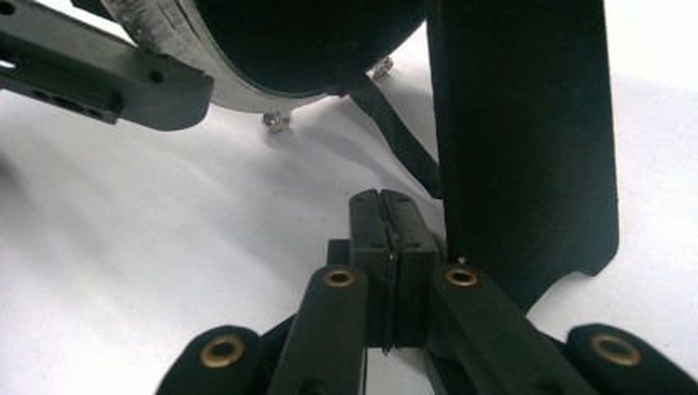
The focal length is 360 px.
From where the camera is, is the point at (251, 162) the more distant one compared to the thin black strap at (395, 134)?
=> Yes.
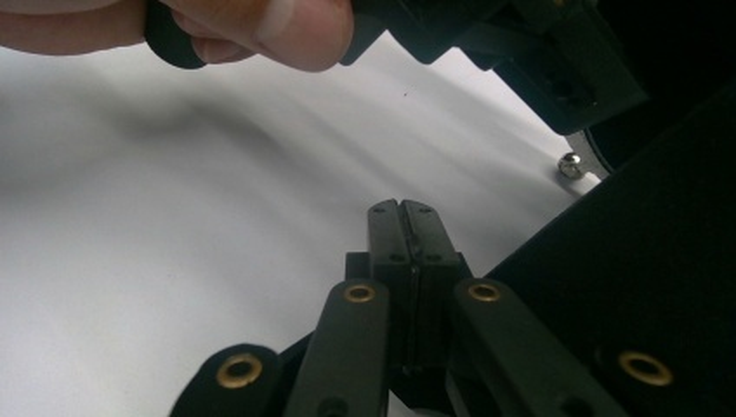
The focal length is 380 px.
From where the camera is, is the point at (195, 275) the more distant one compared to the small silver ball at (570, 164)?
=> No.
